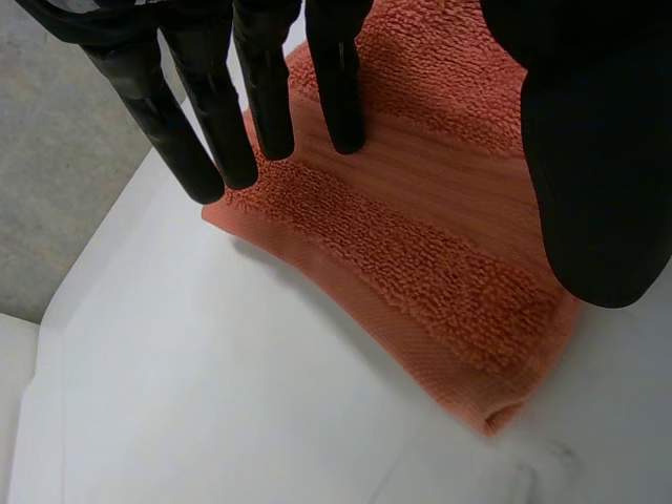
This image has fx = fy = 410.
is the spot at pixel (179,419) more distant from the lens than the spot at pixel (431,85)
yes
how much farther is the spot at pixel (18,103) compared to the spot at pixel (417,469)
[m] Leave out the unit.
0.343
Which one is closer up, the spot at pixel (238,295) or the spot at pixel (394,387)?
spot at pixel (394,387)
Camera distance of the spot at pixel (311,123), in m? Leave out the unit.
0.180
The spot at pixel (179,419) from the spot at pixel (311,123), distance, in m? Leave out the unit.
0.156
